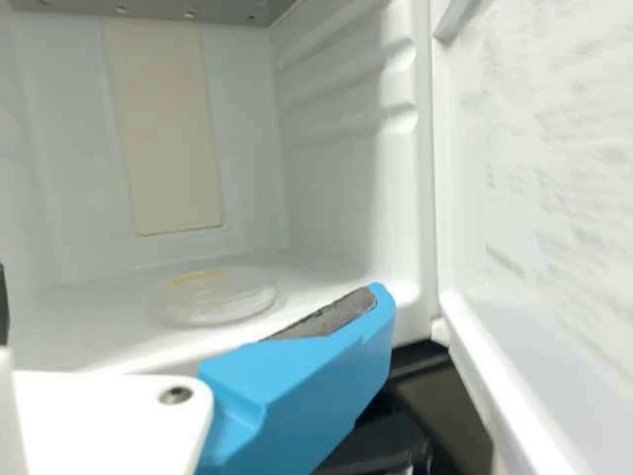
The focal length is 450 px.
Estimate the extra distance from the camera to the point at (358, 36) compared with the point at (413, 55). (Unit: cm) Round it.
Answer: 5 cm behind.
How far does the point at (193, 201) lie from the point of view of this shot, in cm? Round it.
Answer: Roughly 51 cm.
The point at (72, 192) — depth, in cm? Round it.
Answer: Close to 46 cm.
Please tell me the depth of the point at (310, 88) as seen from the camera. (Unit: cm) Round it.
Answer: That's 45 cm.
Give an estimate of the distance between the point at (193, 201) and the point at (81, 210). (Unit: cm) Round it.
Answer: That's roughly 11 cm.
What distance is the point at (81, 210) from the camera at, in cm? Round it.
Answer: That's 46 cm.
